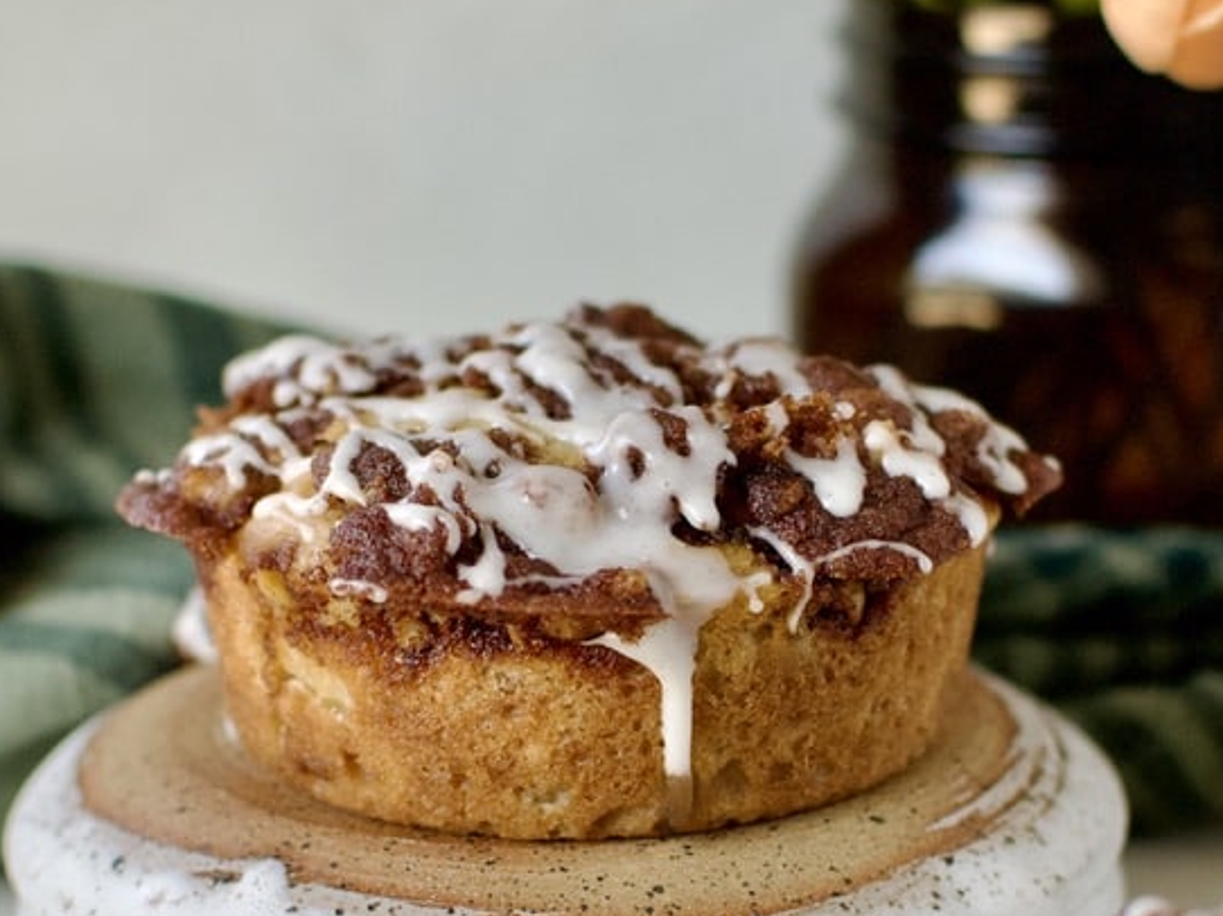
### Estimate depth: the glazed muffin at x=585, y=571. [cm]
37.5 cm

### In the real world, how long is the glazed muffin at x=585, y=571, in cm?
8.2 cm

